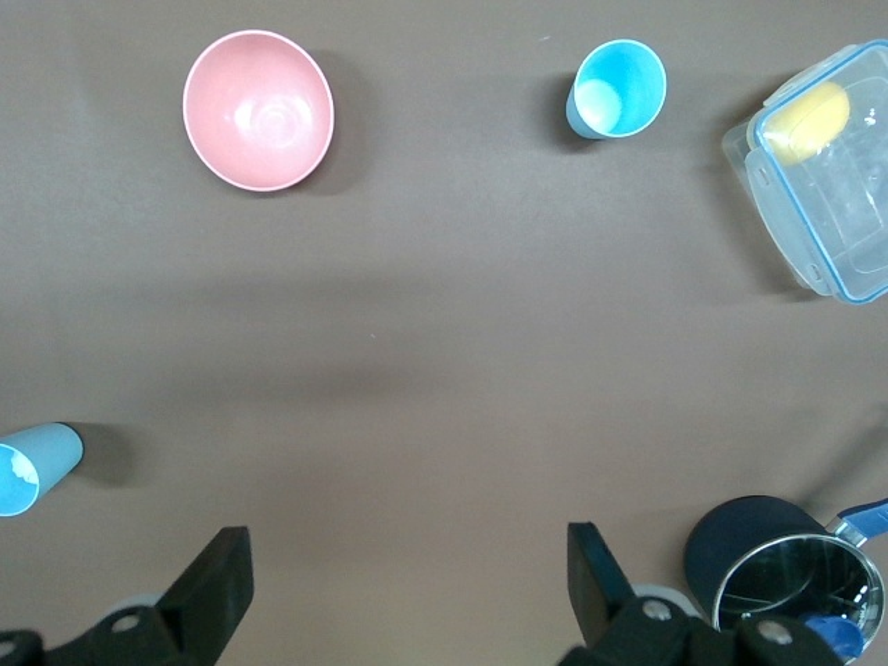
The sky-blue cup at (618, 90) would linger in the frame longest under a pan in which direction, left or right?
right
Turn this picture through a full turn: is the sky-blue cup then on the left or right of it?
right
